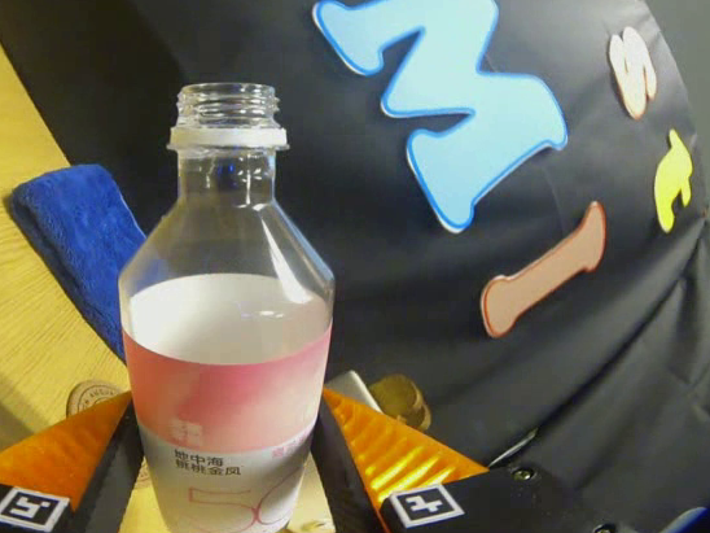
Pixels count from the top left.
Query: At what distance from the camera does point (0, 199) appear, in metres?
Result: 0.235 metres
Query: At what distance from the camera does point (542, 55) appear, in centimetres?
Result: 55.1 centimetres
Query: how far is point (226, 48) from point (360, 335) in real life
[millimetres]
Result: 455 millimetres
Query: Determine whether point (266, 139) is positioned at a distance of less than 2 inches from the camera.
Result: nope
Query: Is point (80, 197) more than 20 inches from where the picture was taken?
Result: nope
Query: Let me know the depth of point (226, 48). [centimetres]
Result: 36.9 centimetres
